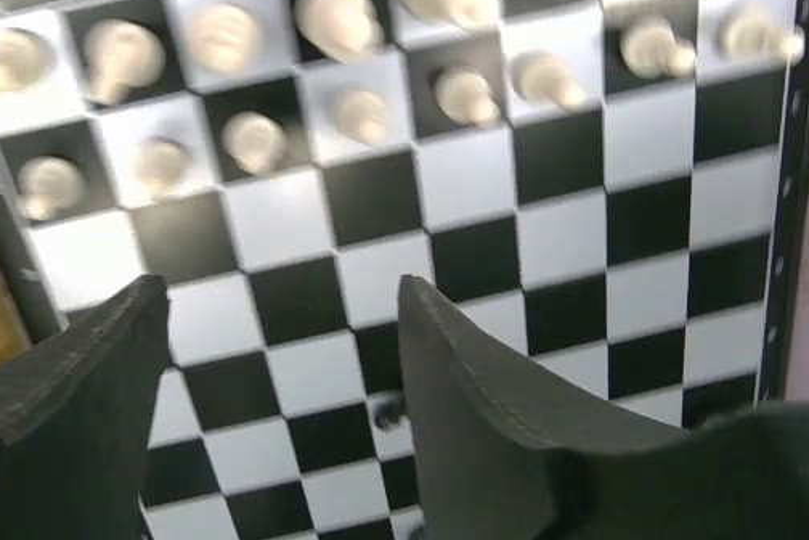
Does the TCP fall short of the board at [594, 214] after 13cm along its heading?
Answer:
no
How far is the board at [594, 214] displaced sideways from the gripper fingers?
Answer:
right 10.5cm
